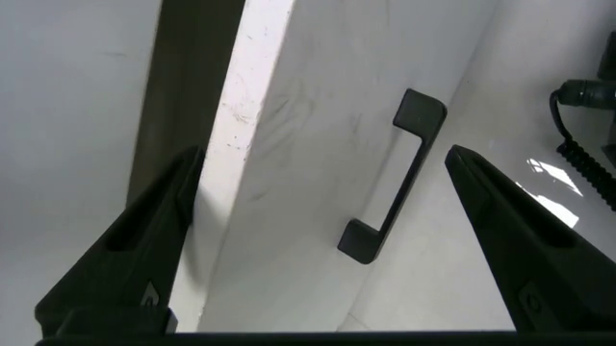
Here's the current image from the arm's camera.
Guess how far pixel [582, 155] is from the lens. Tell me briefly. Estimated at 40 cm.
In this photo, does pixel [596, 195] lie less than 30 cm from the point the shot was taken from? No.
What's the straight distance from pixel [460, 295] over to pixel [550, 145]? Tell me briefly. Approximately 27 cm.
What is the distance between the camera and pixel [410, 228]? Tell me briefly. Estimated at 54 cm.
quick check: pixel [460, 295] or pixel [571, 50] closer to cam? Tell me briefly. Pixel [571, 50] is closer to the camera.
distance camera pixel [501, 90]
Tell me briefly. I'd estimate 45 cm.
